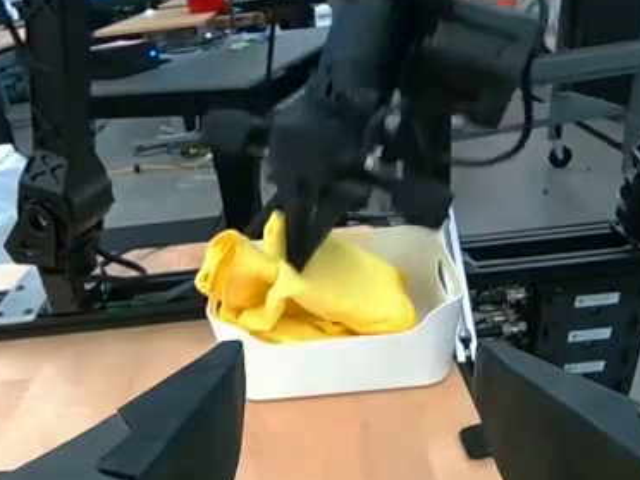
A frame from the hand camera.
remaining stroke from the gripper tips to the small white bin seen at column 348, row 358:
11.0 in.
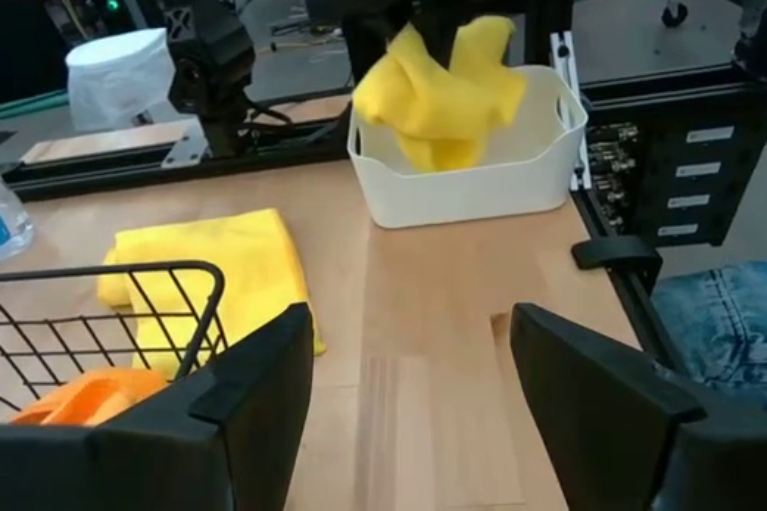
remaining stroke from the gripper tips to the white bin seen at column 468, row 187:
12.0 in.
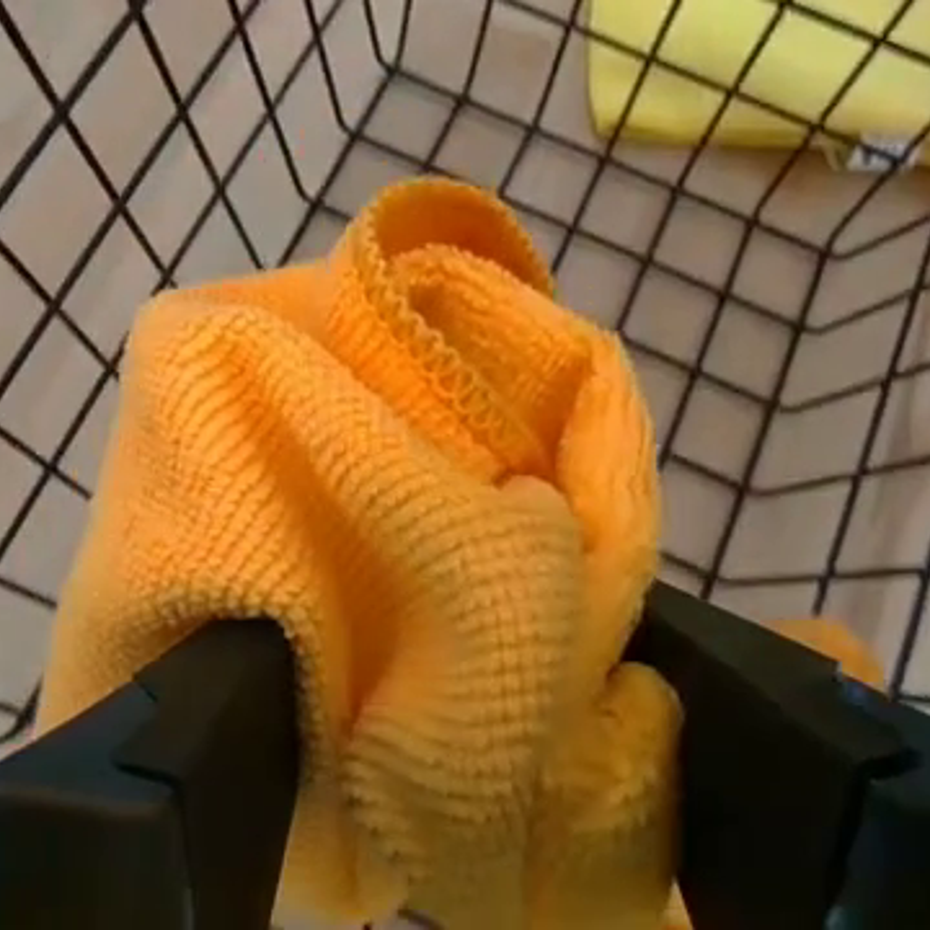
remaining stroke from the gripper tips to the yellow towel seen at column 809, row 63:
8.0 in.
